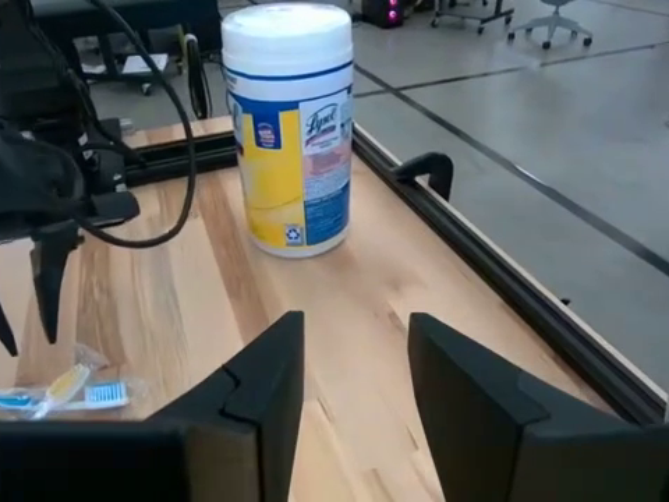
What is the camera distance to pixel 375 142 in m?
0.641

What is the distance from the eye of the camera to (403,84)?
327.5 centimetres

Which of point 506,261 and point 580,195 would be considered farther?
point 580,195

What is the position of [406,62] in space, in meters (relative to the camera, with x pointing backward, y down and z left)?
(-3.662, -1.518, -0.573)

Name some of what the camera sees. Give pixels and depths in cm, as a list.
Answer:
- wrapped toothbrush [7,398]: 32.0 cm
- white round tub [289,130]: 36.2 cm
- black edge rail [505,286]: 40.0 cm

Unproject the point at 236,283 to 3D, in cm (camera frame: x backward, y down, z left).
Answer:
(-42.1, 3.1, 9.2)

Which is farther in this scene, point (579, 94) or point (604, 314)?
point (579, 94)

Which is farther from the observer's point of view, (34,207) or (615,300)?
(615,300)

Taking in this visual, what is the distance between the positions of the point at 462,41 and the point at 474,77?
2.990 feet

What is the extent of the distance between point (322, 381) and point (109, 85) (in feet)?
12.141

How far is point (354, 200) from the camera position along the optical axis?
533mm

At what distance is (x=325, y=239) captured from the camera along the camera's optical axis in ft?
1.447

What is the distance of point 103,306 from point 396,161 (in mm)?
377

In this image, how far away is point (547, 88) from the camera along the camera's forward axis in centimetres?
317.8

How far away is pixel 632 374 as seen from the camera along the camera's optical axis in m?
0.321

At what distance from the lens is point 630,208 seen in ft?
6.704

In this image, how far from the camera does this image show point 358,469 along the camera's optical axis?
0.939 feet

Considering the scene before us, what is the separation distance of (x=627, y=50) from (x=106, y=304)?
14.990ft
